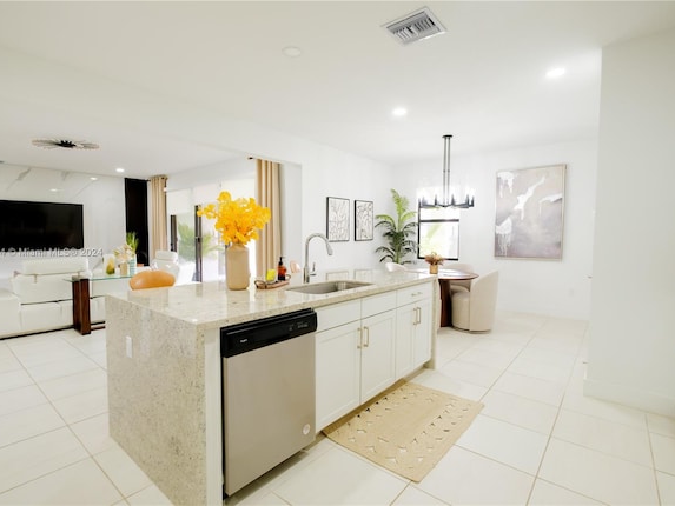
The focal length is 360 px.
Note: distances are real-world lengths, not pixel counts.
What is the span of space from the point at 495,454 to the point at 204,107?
13.2 ft

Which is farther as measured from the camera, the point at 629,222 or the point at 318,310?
the point at 629,222

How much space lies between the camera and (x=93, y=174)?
25.7ft

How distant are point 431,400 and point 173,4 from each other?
10.5ft

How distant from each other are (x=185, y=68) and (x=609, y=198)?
3482 millimetres

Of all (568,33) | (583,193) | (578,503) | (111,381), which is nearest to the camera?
(578,503)

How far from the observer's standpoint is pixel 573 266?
5317 millimetres

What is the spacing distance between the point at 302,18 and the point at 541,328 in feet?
15.1

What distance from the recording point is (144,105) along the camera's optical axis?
335 centimetres

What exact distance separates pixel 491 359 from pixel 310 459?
233 cm

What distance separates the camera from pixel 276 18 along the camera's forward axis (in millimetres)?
2305

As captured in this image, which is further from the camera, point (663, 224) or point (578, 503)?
point (663, 224)

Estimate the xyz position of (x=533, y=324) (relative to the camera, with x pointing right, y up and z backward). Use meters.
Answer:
(2.72, -0.99, -5.05)

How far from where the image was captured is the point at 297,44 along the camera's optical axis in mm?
2613

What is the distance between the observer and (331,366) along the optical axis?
214 cm

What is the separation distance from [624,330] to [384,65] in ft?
8.98

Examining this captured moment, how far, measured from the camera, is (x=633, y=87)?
2.59 m

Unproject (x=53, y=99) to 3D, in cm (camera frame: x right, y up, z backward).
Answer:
(-227, 123, -280)

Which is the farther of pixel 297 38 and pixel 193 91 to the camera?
pixel 193 91

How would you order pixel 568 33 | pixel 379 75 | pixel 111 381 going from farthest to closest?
1. pixel 379 75
2. pixel 568 33
3. pixel 111 381

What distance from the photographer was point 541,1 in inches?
85.7

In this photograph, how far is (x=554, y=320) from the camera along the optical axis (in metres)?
5.25

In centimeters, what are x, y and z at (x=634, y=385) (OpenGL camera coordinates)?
(216, -97, -266)
